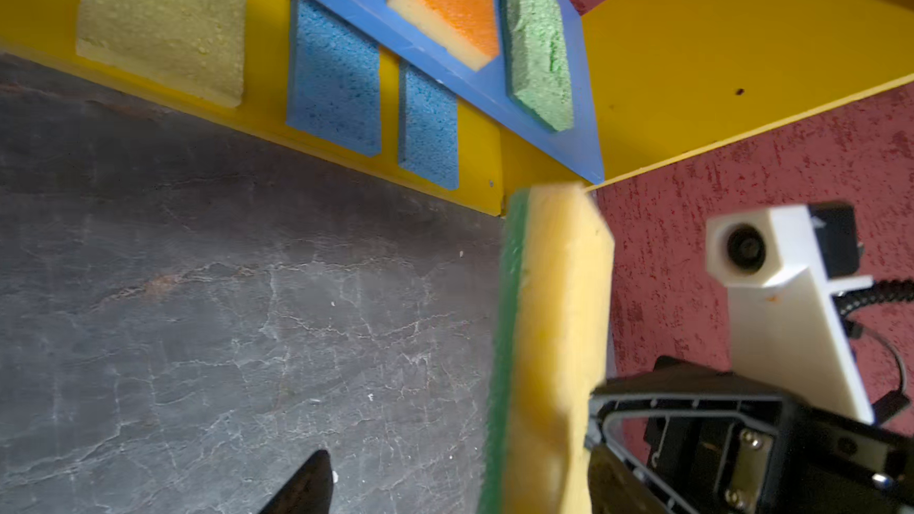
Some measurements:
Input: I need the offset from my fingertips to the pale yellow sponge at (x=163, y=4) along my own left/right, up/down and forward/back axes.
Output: Left by 17.7 cm; up by 12.3 cm; forward by 18.9 cm.
